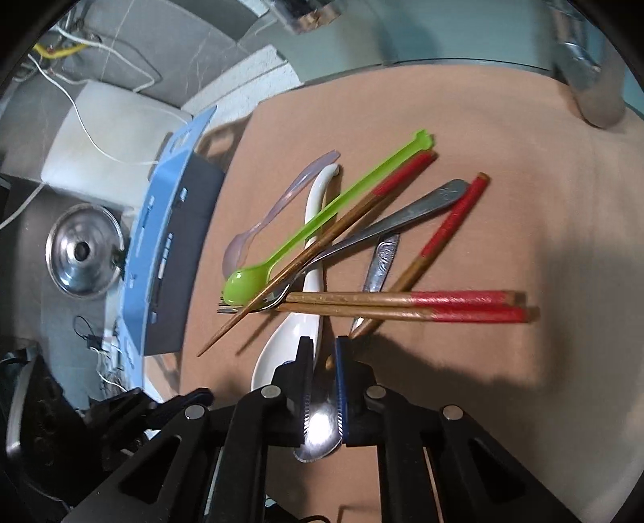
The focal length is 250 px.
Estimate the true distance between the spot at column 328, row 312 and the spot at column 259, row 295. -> My estimate is 0.045 m.
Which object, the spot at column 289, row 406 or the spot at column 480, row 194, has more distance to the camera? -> Farther: the spot at column 480, row 194
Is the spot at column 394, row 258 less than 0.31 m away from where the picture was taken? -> yes
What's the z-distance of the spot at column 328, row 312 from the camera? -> Roughly 0.139 m from the viewpoint.
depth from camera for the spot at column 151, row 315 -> 0.227 m.
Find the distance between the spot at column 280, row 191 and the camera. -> That's 0.199 m.
